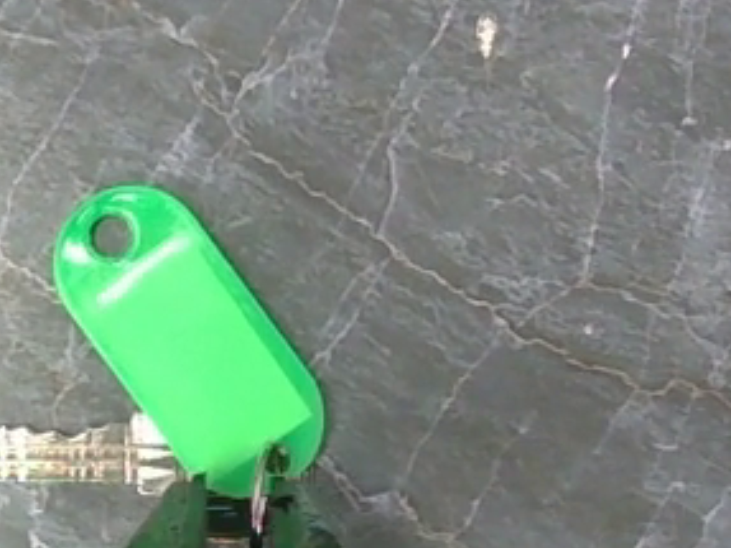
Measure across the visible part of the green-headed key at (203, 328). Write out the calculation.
Real size ≈ 2.2 cm
Opposite edges: (126, 386), (251, 294)
Size in the image = √((251 − 126)² + (386 − 294)²) = 155 px
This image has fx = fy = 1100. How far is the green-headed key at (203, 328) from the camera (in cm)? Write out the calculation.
Depth = focal length × real size ÷ size in the image = 1100 × 2.2 ÷ 155 = 15.6 cm
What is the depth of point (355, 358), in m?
0.160
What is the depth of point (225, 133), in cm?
15.7
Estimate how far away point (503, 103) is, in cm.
15.8
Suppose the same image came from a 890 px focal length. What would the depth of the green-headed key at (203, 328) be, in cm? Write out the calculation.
Depth = focal length × real size ÷ size in the image = 890 × 2.2 ÷ 155 = 12.6 cm
